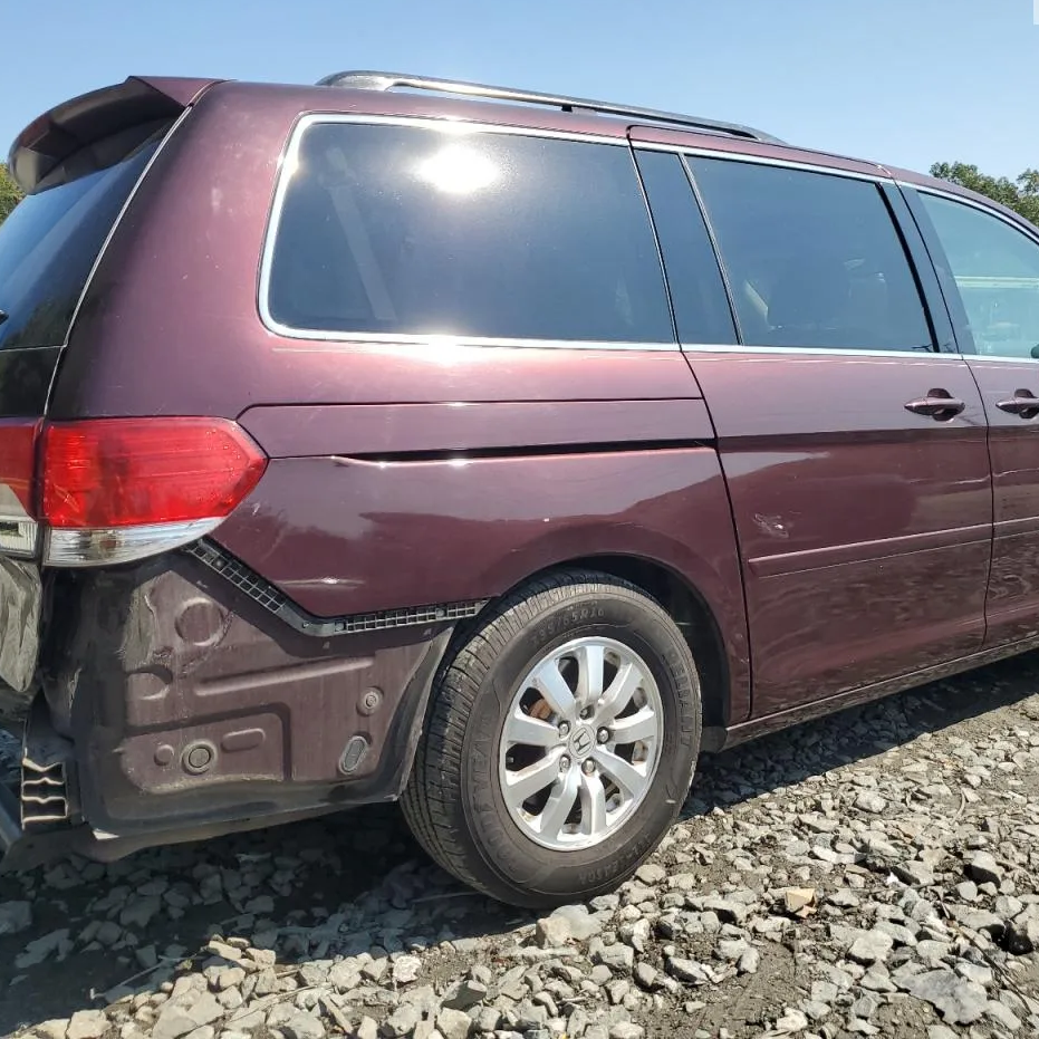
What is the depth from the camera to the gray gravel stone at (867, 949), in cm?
227.5
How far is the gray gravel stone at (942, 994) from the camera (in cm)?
210.7
